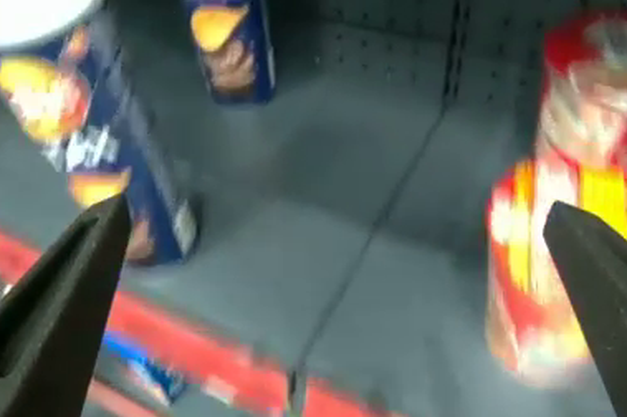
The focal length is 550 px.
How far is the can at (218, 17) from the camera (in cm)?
46.2
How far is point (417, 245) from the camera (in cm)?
40.6
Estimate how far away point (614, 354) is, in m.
0.099
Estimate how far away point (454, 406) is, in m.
0.328
